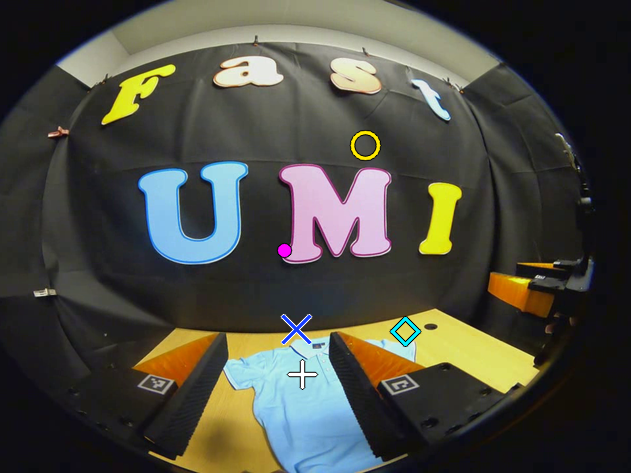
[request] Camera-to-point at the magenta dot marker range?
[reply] 0.591 meters
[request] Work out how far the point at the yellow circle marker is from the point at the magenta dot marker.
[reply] 0.462 meters
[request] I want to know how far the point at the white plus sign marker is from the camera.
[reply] 0.466 meters
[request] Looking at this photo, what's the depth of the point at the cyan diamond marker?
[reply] 0.654 meters
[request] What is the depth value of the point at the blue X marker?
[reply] 0.688 meters
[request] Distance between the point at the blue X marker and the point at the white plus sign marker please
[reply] 0.231 meters
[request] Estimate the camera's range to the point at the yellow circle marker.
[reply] 0.626 meters
